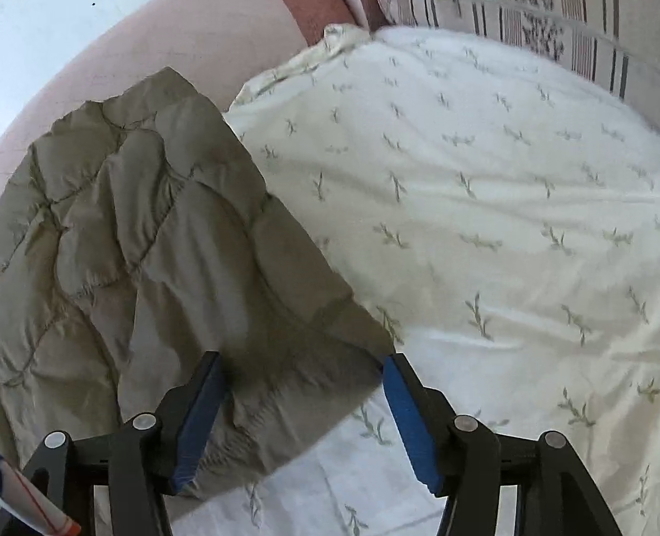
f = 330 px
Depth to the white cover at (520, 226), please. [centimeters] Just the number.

17.4

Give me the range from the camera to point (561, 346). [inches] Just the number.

5.2

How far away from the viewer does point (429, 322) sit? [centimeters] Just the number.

15.9

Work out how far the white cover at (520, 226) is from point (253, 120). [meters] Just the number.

0.281

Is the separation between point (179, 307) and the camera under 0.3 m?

Yes

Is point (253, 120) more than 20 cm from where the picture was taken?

Yes

